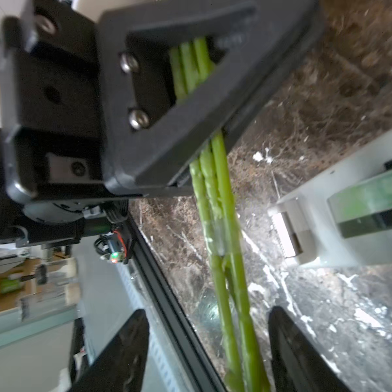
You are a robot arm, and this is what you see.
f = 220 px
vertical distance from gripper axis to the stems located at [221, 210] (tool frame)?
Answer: up by 0.046 m
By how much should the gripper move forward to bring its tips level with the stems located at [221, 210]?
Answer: ~0.009 m
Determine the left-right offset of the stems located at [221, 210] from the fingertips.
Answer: right by 0.004 m
